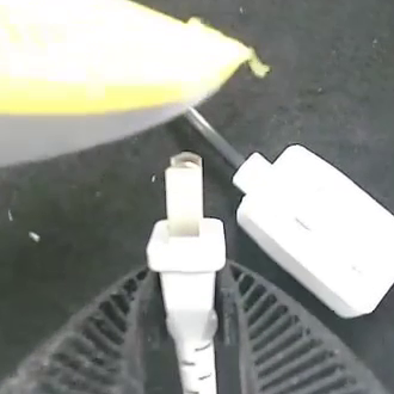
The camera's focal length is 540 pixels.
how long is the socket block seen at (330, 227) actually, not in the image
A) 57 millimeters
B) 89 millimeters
A

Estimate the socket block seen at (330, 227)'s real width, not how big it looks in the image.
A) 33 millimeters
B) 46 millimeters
A

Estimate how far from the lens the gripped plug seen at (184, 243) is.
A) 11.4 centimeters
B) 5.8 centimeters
A

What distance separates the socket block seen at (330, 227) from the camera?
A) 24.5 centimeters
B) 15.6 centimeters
B

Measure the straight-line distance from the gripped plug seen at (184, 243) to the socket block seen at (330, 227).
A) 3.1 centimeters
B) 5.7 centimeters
B

